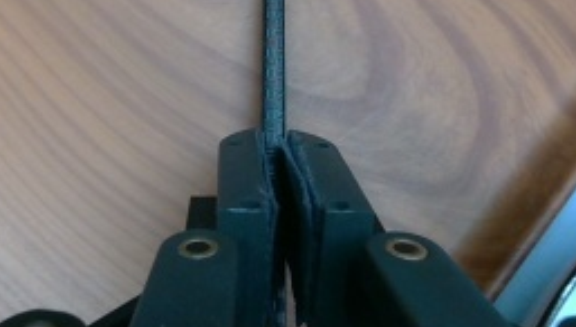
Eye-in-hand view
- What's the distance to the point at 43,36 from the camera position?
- 11 cm.
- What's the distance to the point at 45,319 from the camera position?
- 6 cm.
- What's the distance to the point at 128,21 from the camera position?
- 11 cm.
